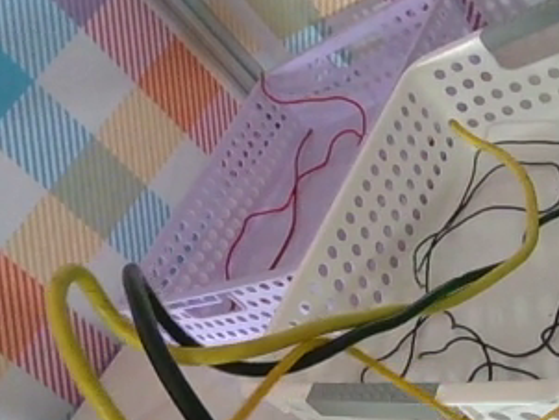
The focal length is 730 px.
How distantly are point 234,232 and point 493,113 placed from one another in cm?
29.6

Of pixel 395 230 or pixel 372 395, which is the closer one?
pixel 372 395

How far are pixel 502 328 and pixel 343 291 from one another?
10.2cm

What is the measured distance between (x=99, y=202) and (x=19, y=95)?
0.480ft

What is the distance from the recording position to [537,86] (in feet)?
1.69

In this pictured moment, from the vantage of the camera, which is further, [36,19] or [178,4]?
[178,4]

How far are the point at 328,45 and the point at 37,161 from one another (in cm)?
34.3

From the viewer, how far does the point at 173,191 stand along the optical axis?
910mm

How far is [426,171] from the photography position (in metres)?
0.54

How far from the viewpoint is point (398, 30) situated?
2.298 ft

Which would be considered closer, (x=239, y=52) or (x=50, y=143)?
(x=50, y=143)

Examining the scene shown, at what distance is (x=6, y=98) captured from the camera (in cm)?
80.2

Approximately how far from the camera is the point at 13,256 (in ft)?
2.58

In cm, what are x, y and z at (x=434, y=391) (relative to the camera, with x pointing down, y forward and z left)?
(7.6, 30.1, -6.5)

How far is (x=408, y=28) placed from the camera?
69.3 centimetres

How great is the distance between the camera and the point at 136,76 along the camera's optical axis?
0.90 m

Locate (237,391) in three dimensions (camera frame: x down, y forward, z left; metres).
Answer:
(0.144, 0.564, 0.033)
